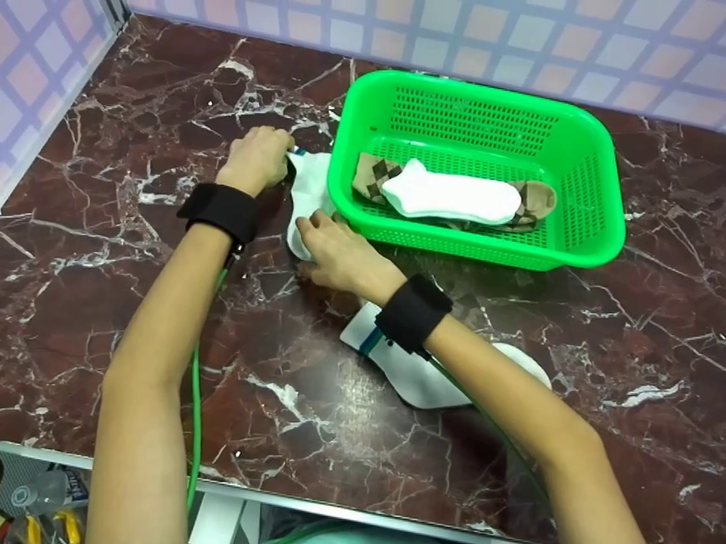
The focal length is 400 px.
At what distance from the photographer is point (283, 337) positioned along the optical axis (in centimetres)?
49.4

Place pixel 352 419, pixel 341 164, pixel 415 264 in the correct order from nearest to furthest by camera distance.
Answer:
pixel 352 419 < pixel 341 164 < pixel 415 264

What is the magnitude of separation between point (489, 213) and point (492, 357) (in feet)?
0.783

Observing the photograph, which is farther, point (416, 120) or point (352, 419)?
point (416, 120)

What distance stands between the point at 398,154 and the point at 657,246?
42.4cm

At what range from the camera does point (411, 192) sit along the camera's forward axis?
21.54 inches

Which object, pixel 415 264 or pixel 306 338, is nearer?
pixel 306 338

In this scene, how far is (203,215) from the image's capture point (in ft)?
1.351

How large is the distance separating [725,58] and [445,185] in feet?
1.784

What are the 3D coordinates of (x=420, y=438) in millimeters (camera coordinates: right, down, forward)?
(67, 193, 458)

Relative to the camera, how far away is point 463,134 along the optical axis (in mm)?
635

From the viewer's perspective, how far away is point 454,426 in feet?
1.581

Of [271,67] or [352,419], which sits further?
[271,67]

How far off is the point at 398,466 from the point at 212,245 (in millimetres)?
315

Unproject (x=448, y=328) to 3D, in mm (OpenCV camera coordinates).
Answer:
(84, 56, 390)

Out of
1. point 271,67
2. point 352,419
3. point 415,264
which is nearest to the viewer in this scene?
point 352,419

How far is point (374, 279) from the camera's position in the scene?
403mm

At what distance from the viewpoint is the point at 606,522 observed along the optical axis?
315 millimetres

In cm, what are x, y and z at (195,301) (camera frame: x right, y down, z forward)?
(-15.6, 2.8, 36.8)

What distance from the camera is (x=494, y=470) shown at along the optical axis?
45.4 centimetres

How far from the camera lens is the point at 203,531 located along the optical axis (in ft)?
1.647

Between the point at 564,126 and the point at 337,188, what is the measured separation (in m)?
0.371

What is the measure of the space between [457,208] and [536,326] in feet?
0.631
